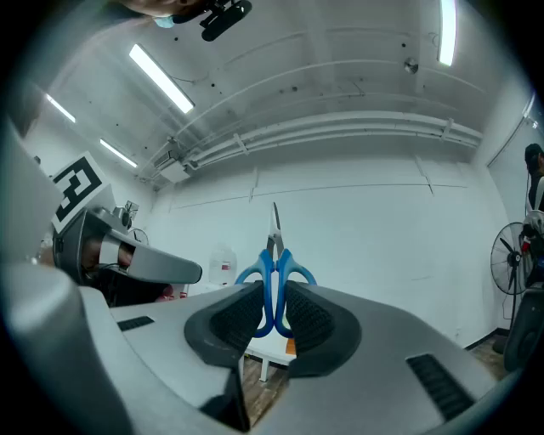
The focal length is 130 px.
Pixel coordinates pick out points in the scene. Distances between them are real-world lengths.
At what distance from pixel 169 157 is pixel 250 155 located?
177.6 cm

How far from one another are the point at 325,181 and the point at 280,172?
27.90 inches

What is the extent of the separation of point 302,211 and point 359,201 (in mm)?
698

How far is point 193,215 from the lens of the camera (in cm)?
231.2

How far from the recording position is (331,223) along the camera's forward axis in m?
1.38

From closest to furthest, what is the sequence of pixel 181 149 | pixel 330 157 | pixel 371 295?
pixel 371 295 → pixel 330 157 → pixel 181 149

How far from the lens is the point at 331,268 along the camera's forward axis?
3.901 feet

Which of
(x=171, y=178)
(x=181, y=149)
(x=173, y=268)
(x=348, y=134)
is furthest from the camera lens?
(x=171, y=178)

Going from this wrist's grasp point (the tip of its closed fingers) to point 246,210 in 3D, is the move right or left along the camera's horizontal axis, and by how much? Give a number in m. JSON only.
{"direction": "left", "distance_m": 0.390}

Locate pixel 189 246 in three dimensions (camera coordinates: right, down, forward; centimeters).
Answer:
(-150.7, 51.8, 201.9)

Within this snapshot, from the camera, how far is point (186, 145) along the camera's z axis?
224.3cm

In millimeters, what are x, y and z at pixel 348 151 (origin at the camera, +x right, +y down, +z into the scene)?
(1139, -1017, 1685)

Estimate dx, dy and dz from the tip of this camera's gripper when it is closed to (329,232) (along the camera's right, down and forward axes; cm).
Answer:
(61.9, 10.8, 124.0)

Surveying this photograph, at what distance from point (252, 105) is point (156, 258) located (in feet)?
8.38

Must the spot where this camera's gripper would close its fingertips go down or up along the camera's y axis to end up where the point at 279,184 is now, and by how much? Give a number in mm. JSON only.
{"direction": "up", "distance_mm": 540}

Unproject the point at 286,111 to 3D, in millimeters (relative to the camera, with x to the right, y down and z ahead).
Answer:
(214, -1742, 1750)

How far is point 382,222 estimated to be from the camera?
1169mm

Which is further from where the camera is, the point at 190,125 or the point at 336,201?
the point at 190,125

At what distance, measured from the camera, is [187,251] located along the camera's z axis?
198.7cm

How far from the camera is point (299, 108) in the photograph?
167.3 cm

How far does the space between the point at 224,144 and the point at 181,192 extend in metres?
2.06

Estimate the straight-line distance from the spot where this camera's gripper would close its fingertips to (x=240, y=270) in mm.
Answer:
1603

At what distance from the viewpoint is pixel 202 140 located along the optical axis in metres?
2.18

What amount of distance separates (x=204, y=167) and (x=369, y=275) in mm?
3824

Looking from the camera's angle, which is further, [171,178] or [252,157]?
[171,178]

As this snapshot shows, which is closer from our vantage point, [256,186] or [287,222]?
[287,222]

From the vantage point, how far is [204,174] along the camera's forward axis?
2.80 meters
